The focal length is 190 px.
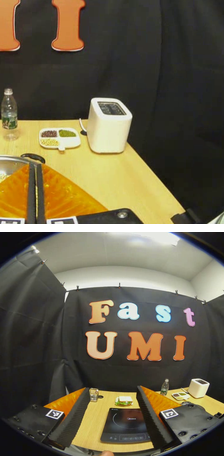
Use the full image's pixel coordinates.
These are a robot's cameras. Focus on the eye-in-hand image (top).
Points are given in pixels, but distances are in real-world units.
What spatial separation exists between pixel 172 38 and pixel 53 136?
81.2 cm

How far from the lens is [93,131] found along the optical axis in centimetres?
65.0

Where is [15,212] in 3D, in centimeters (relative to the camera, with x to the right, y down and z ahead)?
(-4.2, 6.3, 7.9)

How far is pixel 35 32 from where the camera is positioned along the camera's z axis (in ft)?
2.519

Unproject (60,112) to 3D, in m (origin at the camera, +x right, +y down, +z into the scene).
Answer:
(-0.268, 0.003, 0.970)

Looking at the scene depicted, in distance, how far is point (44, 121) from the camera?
826 millimetres

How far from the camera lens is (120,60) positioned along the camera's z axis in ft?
3.196

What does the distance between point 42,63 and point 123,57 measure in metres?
0.420

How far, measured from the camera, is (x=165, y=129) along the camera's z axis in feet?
3.404

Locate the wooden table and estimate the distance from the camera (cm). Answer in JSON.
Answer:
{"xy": [127, 179], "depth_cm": 53.9}

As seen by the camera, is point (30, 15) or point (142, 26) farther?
point (142, 26)

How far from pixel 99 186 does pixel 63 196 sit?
1.407 ft

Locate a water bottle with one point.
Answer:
[9,114]

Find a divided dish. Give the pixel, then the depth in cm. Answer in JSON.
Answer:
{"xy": [59, 137], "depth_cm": 69.9}

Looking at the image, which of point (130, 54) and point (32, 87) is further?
point (130, 54)

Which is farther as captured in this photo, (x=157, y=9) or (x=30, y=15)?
(x=157, y=9)

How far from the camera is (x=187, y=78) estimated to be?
90.1cm

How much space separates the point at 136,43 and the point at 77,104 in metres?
0.484

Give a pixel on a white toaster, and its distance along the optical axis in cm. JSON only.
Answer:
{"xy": [109, 126], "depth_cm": 60.2}

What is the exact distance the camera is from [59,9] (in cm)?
77.2

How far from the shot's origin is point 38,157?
1.860 ft
